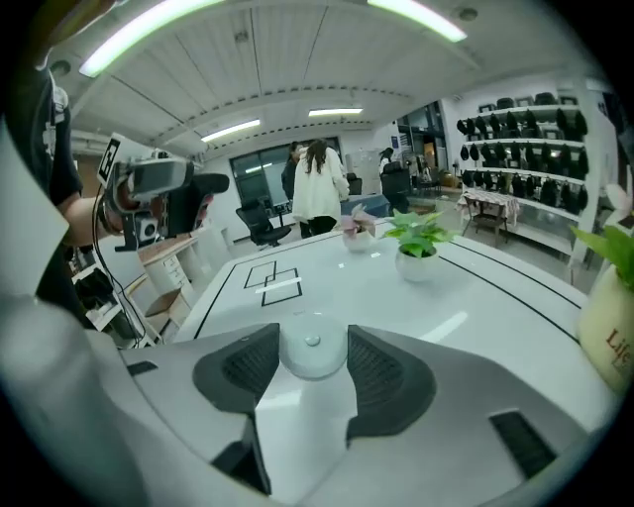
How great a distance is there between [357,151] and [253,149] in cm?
325.4

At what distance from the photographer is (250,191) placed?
4.27 metres

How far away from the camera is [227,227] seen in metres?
4.21

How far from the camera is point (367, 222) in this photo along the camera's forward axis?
276 millimetres

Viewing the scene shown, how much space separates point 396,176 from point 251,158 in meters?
4.14

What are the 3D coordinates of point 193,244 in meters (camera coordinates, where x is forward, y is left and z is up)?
(2.736, 2.656, 0.151)

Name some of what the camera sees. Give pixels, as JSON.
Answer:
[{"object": "tape measure", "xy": [313, 345]}]

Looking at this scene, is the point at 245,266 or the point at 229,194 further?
the point at 229,194

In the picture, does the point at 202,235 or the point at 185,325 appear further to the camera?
the point at 202,235

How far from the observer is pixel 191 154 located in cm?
296.1

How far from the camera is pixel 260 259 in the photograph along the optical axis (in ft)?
1.35

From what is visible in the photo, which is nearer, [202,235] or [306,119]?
[202,235]

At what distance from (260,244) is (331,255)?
2.22 meters

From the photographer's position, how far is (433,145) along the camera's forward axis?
4527 mm

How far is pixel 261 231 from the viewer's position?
2454 mm

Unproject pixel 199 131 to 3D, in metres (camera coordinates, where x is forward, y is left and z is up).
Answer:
(2.169, 2.458, 2.552)

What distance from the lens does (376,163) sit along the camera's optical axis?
420.6 cm

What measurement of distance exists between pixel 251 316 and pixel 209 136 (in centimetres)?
354.6
